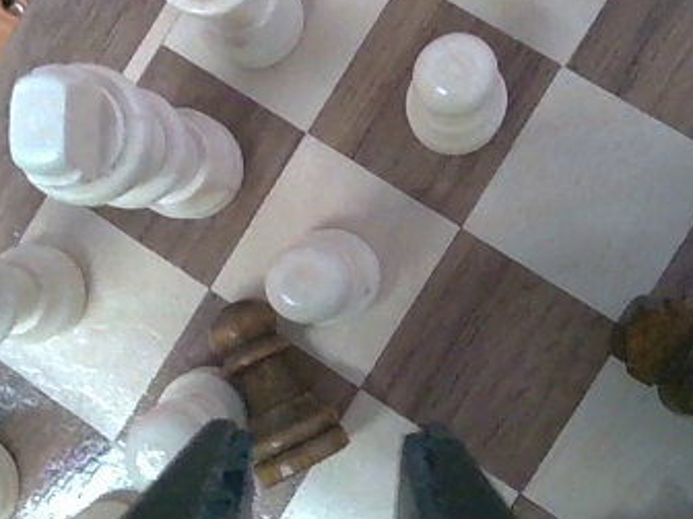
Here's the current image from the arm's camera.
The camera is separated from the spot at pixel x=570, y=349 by thirteen centimetres.
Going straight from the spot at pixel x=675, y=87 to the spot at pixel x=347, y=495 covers eight centimetres.
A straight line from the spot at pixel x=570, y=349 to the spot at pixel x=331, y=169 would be five centimetres long.
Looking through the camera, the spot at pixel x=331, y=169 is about thirteen centimetres away.
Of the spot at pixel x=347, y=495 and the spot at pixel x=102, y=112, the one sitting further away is the spot at pixel x=347, y=495.
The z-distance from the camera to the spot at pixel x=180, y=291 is fourteen centimetres.
